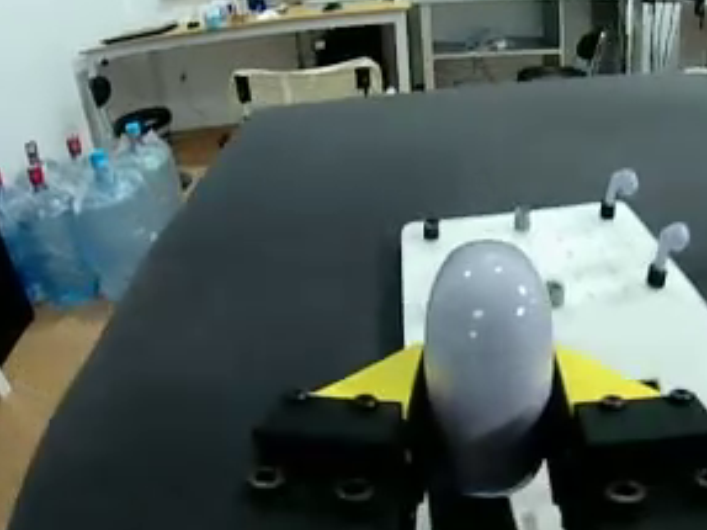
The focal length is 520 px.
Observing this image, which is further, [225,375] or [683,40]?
[683,40]

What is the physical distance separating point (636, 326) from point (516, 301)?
178 mm

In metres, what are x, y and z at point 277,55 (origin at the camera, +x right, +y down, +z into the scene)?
(-0.469, -1.138, 2.735)

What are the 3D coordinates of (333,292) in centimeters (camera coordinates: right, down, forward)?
(-1.2, 1.7, 31.6)

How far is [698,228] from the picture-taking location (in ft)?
0.974

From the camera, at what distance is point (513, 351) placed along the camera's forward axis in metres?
0.091

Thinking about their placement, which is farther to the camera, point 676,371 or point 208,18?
point 208,18

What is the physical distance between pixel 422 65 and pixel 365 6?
17.62 inches

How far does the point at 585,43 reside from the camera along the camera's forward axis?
5.488ft

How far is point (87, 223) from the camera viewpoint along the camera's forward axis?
152.0 centimetres

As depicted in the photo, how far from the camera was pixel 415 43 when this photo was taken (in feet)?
7.659

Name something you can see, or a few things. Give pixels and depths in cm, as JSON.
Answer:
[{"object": "case", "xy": [493, 346], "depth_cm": 9.2}]

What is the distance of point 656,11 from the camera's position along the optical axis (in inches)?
75.41

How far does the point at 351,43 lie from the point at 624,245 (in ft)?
7.415

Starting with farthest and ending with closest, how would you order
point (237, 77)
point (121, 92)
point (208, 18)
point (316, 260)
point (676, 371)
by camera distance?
1. point (121, 92)
2. point (208, 18)
3. point (237, 77)
4. point (316, 260)
5. point (676, 371)

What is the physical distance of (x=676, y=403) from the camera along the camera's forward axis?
8.0 cm

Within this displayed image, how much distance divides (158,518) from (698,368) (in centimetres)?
24.7

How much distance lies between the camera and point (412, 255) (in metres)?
0.322
